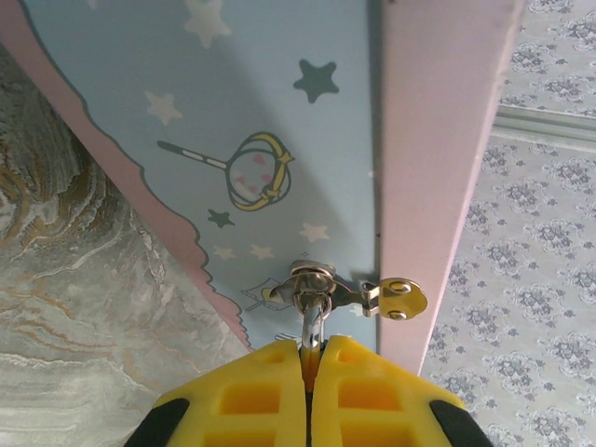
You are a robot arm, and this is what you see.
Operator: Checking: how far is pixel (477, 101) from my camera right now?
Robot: 4.4 centimetres
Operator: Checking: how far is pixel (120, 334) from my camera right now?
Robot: 14.8 centimetres
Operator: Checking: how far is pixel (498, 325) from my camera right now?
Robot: 59.6 centimetres
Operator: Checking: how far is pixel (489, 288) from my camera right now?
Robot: 61.7 centimetres
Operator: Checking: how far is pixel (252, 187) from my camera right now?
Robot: 6.8 centimetres
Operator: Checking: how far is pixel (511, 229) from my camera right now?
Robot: 63.2 centimetres
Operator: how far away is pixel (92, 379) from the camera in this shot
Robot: 14.2 centimetres
